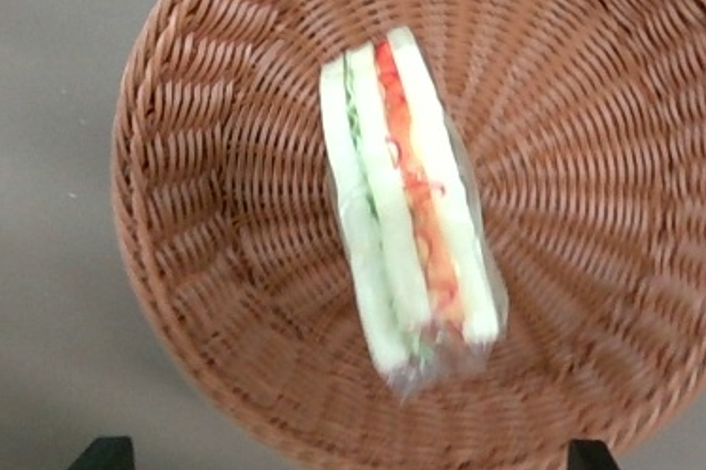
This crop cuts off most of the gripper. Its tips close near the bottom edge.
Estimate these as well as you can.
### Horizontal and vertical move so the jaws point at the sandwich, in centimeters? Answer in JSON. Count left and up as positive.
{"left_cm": -1.1, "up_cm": 3.7}

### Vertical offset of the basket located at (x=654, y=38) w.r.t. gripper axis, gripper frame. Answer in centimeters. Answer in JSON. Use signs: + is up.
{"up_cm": 10.3}

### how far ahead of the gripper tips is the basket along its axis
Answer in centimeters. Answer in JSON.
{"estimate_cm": 18.3}

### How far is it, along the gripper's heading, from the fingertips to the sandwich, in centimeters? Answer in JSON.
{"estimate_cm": 11.4}

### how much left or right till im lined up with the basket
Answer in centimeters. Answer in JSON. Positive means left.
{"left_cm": -12.2}

